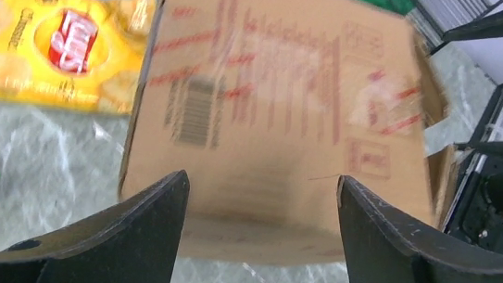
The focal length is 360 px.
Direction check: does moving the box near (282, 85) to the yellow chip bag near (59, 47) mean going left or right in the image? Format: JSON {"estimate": "left"}
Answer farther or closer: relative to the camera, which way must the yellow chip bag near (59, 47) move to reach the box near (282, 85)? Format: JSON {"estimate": "closer"}
